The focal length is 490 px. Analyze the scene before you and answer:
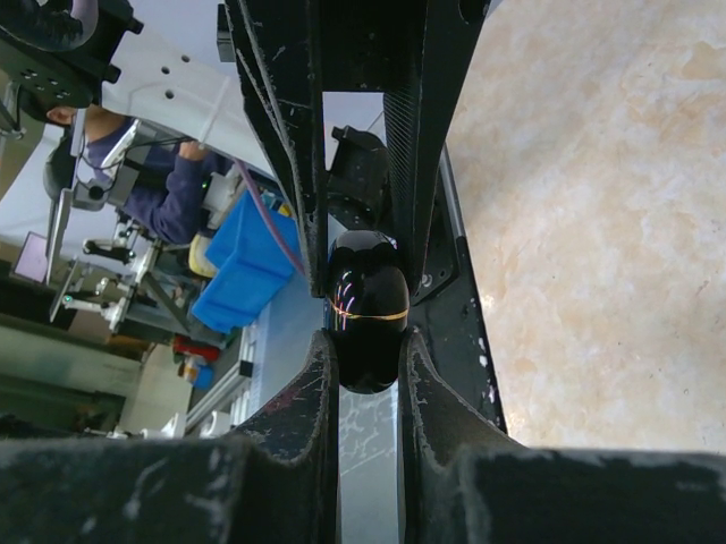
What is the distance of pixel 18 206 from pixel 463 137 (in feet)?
11.683

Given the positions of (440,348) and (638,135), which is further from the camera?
(440,348)

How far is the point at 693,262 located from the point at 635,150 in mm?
109

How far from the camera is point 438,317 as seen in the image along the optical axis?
0.487 m

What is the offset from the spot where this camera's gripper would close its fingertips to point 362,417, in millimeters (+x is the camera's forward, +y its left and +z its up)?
(377, 4, -135)

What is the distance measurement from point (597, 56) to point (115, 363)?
4956 mm

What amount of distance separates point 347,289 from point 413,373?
0.114ft

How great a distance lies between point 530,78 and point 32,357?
5021 millimetres

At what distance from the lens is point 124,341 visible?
15.088 ft

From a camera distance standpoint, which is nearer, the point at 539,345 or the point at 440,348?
the point at 539,345

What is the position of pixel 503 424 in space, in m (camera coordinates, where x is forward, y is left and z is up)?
(0.377, -0.110, -0.120)

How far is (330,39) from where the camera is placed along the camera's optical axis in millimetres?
156

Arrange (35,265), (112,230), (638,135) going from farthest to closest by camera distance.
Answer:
(35,265)
(112,230)
(638,135)

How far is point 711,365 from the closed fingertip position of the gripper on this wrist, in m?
0.228

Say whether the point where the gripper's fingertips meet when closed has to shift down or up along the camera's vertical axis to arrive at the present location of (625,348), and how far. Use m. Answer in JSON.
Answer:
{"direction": "down", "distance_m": 0.029}

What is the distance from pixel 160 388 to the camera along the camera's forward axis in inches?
168.47

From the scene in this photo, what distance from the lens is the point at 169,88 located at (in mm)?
412

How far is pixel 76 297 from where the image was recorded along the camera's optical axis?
3.273m

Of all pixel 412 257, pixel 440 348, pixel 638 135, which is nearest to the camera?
pixel 412 257

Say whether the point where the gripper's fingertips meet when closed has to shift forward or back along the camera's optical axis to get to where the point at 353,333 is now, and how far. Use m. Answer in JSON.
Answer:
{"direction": "back", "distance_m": 0.019}

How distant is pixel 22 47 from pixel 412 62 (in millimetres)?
361

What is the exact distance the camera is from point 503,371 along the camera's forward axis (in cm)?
39.6

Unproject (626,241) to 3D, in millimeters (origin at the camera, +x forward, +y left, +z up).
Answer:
(340, -189, 21)

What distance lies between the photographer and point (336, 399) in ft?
0.306

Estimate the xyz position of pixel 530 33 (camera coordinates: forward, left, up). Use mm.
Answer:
(535, -186, 266)

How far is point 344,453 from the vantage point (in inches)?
2.58
